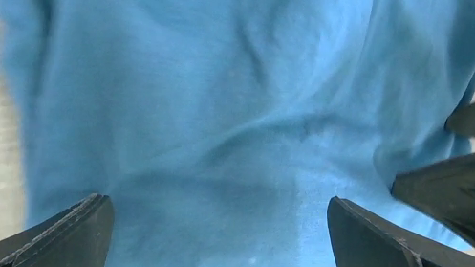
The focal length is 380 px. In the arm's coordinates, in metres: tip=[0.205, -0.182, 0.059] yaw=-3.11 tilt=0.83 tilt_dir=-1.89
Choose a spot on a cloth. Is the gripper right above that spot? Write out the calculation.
Cloth: pixel (222, 79)
Spot straight below the gripper: (205, 197)
Gap right in the image ≈ 0.007 m
Gap up in the image ≈ 0.051 m
Image right, in the arm's axes = (cos(yaw), sin(yaw)) = (cos(-3.11), sin(-3.11)) = (-1.000, -0.032)
Image up, in the arm's axes = (-sin(yaw), cos(yaw)) = (0.032, -1.000)
Move = gap right × image right + gap up × image up = 0.007 × (-1.000, -0.032) + 0.051 × (0.032, -1.000) = (-0.005, -0.051) m
Target = tip + move = (0.205, -0.182) + (-0.005, -0.051) = (0.200, -0.233) m
Length of the move = √((-0.005)² + (-0.051)²) = 0.051 m
Lined up (within 0.02 m)? 0.051 ≥ 0.02, so no
